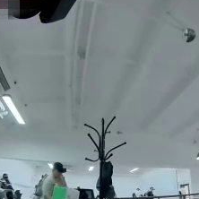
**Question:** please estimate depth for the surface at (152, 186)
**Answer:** around 537.3 cm

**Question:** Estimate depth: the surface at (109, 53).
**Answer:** around 358.2 cm

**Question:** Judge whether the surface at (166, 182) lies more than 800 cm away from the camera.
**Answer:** no

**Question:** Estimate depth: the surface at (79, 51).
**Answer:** around 343.2 cm

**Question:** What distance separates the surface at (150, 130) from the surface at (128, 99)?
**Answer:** around 239.4 cm

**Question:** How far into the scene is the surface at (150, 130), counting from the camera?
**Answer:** around 606.6 cm

